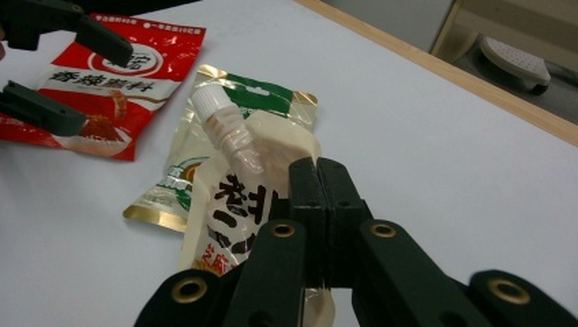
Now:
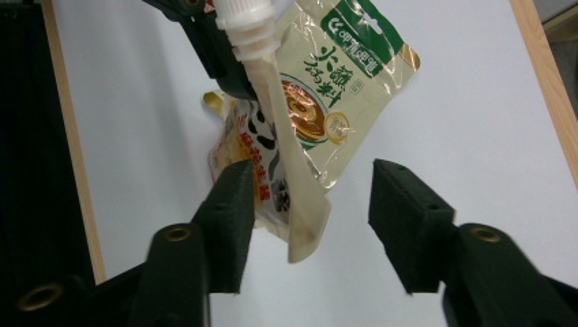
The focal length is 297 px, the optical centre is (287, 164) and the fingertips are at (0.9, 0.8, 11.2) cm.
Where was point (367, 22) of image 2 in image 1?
[252, 92]
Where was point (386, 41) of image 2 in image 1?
[278, 97]
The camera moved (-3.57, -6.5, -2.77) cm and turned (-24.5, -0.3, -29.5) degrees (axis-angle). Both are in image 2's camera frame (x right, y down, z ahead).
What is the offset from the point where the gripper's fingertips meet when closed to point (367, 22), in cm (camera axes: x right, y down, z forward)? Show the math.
Same point in image 1: (252, 92)
Lens distortion: small
With the camera's turn undone = (252, 92) rotated by (24.5, 0.3, 29.5) degrees = (333, -73)
Parallax in y = -73 − 22 = -95 px
Pixels from centre = -73 − 164 = -237 px
Depth = (focal length × move down − pixels from centre × move ahead) / parallax = (297 × (-6.5) − (-237) × (-2.77)) / (-95) = (-1930.5 − 656.49) / (-95) = -2586.99 / (-95) = 27.2 cm
Right of the camera ≈ 7.4 cm
Down from the camera ≈ -13.2 cm
From the fingertips = (right, down, depth) − fingertips = (7.4, -13.2, 27.2) − (0.9, 0.8, 11.2) = (6.5, -14.0, 16.0) cm
Would closing now pinch that exact spot? no
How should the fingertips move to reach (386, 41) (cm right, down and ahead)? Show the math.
Same point in image 1: (278, 97)
Lens distortion: small
With the camera's turn undone = (278, 97) rotated by (24.5, 0.3, 29.5) degrees = (357, -49)
Parallax in y = -49 − 41 = -90 px
Pixels from centre = -49 − 164 = -213 px
Depth = (focal length × move down − pixels from centre × move ahead) / parallax = (297 × (-6.5) − (-213) × (-2.77)) / (-90) = (-1930.5 − 590.01) / (-90) = -2520.51 / (-90) = 28.0 cm
Right of the camera = (x − centre x) × depth / focal length = (386 − 287) × 28.0 / 297 = 9.3 cm
Down from the camera = (y − centre y) × depth / focal length = (41 − 164) × 28.0 / 297 = -11.6 cm
From the fingertips = (right, down, depth) − fingertips = (9.3, -11.6, 28.0) − (0.9, 0.8, 11.2) = (8.4, -12.4, 16.8) cm
Would closing now pinch that exact spot? no
